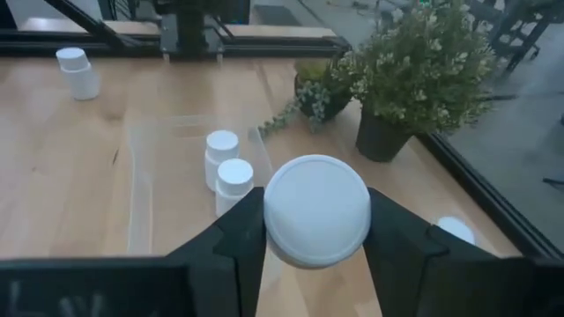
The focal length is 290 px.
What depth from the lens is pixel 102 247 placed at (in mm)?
283

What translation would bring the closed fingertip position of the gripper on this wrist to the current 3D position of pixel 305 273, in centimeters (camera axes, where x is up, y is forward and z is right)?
(-10.1, 18.4, 1.5)

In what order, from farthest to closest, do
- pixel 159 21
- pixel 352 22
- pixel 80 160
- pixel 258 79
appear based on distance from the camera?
pixel 352 22, pixel 159 21, pixel 258 79, pixel 80 160

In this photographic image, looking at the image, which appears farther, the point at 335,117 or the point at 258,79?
the point at 258,79

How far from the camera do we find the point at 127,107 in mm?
448

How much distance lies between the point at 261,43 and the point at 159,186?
446 mm

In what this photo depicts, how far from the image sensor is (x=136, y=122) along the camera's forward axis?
16.77 inches

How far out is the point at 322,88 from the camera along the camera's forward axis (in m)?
0.437

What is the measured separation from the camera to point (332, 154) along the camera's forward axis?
0.438 meters

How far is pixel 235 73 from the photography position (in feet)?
1.889

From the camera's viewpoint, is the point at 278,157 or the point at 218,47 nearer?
the point at 278,157

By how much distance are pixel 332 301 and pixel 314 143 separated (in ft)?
0.782

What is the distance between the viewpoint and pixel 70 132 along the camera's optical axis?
0.393 m

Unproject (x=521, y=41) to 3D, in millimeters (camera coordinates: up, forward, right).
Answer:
(1358, 3235, 2792)

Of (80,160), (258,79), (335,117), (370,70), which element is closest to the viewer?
(370,70)

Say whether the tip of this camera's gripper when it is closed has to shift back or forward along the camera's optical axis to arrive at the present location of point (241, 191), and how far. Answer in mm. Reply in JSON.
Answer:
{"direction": "forward", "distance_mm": 170}

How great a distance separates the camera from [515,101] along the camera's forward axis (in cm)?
278.7

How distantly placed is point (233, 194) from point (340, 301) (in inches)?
5.88

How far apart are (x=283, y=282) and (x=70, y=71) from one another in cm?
42.7

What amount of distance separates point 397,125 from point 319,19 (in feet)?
9.870

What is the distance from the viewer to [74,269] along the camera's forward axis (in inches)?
1.32

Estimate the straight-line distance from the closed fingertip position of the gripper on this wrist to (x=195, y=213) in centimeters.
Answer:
24.9

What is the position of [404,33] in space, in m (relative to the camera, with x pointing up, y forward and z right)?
(0.137, 0.304, 0.134)

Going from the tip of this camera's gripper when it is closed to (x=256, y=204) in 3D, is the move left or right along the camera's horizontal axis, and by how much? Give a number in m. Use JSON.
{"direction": "left", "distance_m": 0.018}

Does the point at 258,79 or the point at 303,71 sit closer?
the point at 303,71

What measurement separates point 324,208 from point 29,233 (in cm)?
33.8

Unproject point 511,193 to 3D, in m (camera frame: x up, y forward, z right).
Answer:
(-0.223, 1.784, 1.477)
